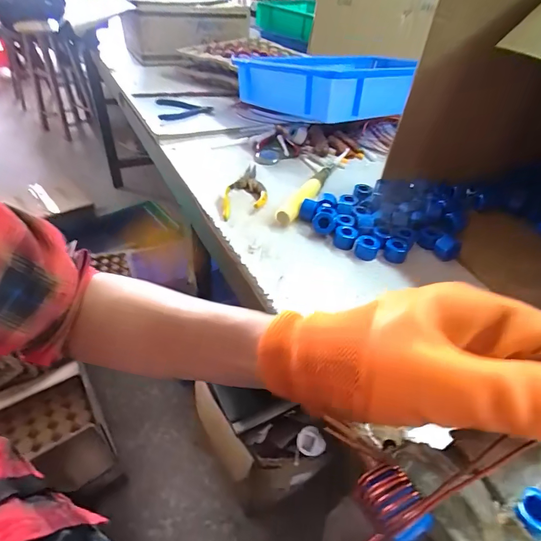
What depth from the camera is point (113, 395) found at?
105.4cm

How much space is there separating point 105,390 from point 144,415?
0.149 m

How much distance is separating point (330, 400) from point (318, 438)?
53.6 cm

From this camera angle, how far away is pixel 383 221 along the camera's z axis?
0.468m

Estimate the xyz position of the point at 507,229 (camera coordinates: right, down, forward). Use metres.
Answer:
(0.347, -0.060, 0.537)

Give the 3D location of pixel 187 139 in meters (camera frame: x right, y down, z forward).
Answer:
(-0.155, -0.243, 0.681)

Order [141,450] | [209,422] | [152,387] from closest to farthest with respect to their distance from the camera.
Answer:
[209,422]
[141,450]
[152,387]

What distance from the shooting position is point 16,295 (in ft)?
0.856

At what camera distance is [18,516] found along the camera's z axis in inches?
12.44

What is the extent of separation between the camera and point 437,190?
0.541 metres

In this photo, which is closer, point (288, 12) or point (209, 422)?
point (209, 422)

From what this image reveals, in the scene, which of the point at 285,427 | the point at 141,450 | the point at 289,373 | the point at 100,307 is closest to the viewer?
the point at 289,373

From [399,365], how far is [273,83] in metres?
0.676

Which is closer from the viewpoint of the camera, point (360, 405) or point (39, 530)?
point (360, 405)

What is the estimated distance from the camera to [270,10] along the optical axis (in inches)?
66.35

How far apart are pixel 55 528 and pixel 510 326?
38.8 cm

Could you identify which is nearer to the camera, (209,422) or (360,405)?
(360,405)

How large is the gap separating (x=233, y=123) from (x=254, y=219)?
1.167 feet

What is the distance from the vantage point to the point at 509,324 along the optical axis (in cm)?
17.0

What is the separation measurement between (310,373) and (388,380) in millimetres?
39

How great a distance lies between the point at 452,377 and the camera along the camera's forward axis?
0.154m

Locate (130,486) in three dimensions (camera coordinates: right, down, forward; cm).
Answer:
(-33.8, 52.2, 88.7)

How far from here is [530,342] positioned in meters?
0.164
